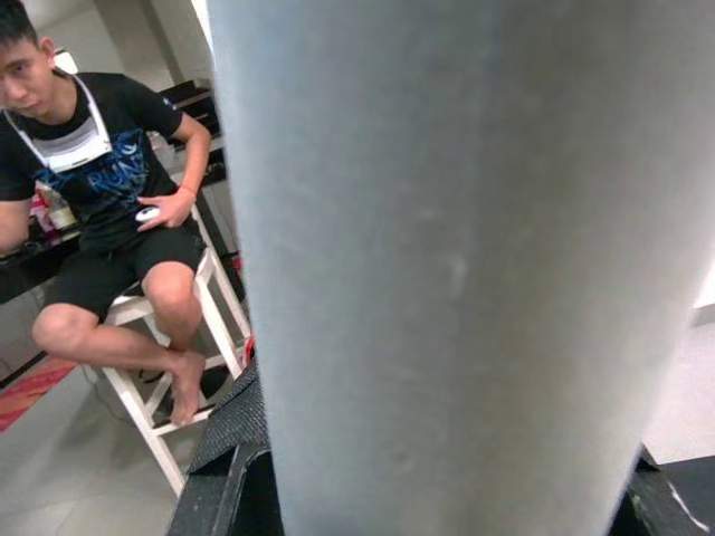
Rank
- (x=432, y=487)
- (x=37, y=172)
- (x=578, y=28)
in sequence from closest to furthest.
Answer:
(x=578, y=28) → (x=432, y=487) → (x=37, y=172)

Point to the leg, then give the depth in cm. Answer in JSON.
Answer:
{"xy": [446, 279], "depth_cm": 4.8}

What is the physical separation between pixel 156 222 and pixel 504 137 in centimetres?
128.3

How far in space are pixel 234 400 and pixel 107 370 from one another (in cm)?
131.2

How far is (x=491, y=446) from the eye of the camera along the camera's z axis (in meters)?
0.056

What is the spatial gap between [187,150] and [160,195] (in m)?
0.157

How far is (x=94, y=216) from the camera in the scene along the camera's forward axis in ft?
3.804

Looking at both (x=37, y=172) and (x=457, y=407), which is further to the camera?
(x=37, y=172)

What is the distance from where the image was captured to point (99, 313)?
1132mm

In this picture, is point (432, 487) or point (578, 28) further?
point (432, 487)

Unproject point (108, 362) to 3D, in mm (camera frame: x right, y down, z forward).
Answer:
(-614, 242, 1115)

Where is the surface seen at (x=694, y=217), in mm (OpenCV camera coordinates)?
(34, -5, 45)

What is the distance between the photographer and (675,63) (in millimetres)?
40

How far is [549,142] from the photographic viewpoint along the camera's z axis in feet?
0.141

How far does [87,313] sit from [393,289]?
123.8cm

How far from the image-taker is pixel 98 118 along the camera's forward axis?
3.475 feet

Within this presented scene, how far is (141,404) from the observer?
4.117ft

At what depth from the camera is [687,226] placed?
0.046 metres

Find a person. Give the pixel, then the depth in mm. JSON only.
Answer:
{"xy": [101, 212], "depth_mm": 1159}
